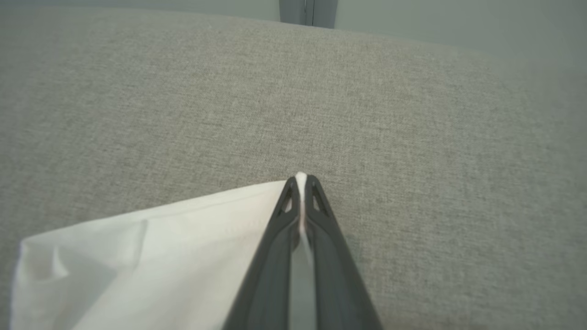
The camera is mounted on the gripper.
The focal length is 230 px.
Input: Is the gap between the camera and the spot at pixel (282, 80) smaller than 110 millimeters?
A: No B: Yes
Output: A
Input: how far past the spot at pixel (61, 110) is the spot at pixel (436, 19), depth-wise
A: 258 millimeters B: 165 millimeters C: 105 millimeters D: 67 millimeters
Output: A
Input: depth from camera for the spot at pixel (213, 61)
A: 305 millimeters B: 88 millimeters C: 569 millimeters D: 163 millimeters
Output: D
Input: The spot at pixel (455, 97) nearer to the lens than the spot at pixel (87, 172)?
A: Yes B: No
Output: B
Input: What's the distance between the spot at pixel (455, 97) and the spot at pixel (282, 80)?
A: 123 millimeters B: 589 millimeters C: 270 millimeters
Output: A
